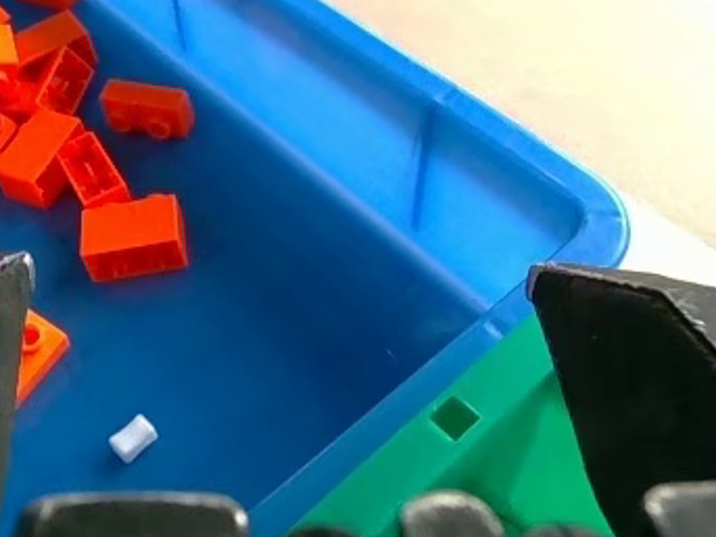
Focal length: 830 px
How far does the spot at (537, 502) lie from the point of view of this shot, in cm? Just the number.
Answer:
17.4
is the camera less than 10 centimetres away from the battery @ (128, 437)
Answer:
no
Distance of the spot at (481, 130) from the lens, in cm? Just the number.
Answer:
19.6
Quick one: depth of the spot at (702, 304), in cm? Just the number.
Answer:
8.0
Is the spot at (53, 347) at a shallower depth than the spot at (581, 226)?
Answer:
no
